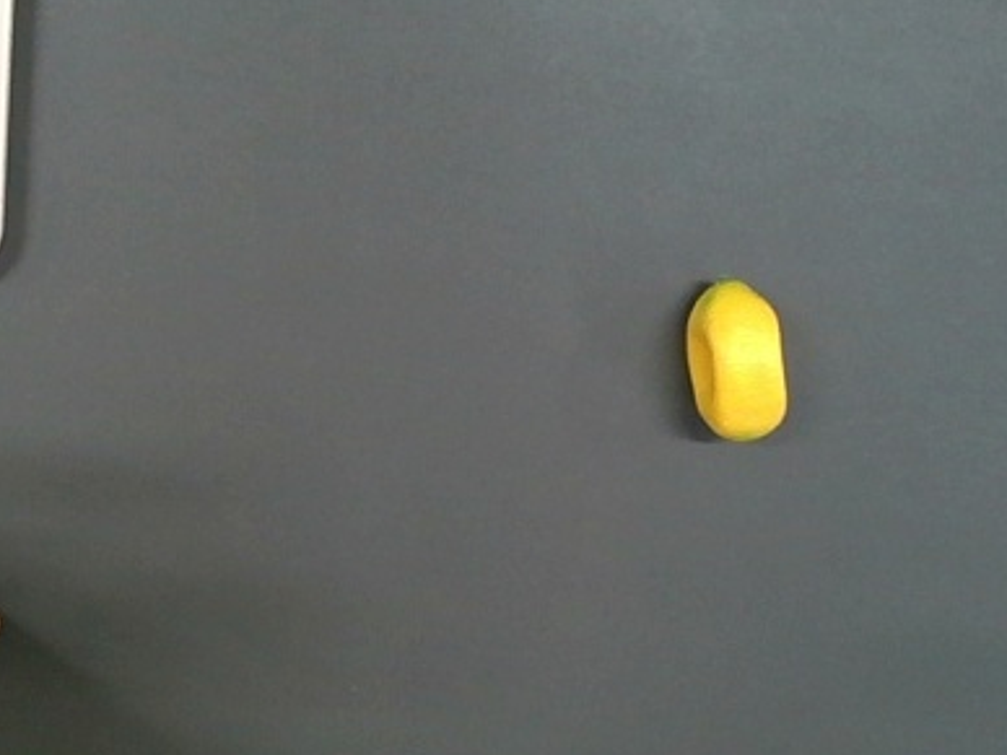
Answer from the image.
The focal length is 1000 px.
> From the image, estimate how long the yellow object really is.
81 millimetres.
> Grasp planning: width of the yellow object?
45 millimetres.
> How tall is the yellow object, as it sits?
50 millimetres.
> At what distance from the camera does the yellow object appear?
507 millimetres.
